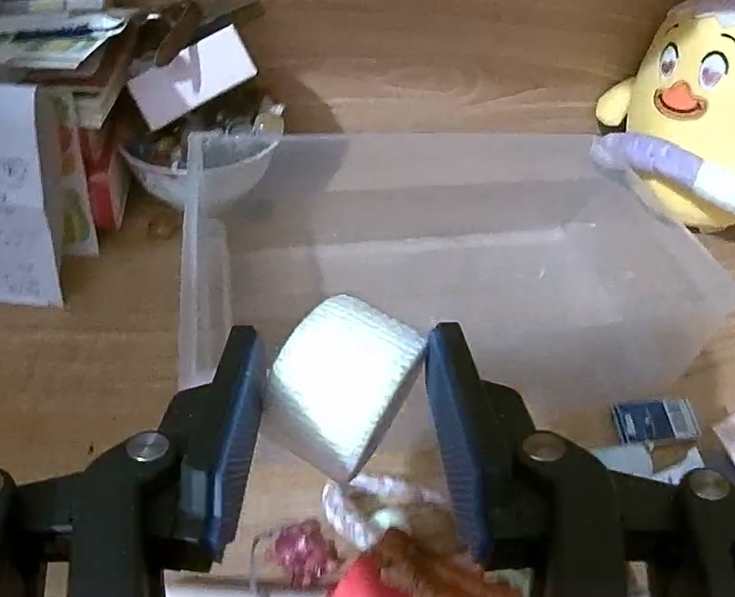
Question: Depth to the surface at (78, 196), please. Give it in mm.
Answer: 290mm

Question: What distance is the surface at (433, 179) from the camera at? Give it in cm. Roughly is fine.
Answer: 33cm

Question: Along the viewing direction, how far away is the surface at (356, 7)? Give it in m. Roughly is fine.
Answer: 0.35m

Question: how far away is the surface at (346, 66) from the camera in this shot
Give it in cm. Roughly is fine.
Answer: 38cm

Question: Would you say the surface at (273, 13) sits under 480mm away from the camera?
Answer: Yes

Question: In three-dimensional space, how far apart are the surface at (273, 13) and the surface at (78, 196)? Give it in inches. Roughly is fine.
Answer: 7in

